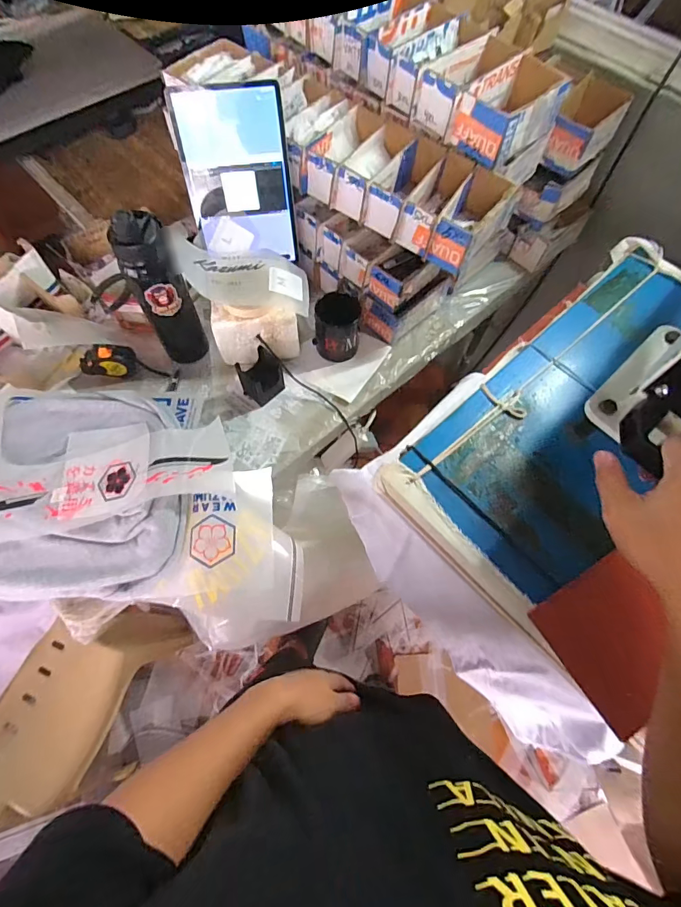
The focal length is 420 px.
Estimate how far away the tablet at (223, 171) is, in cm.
66.9
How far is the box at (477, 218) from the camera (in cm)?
66.6
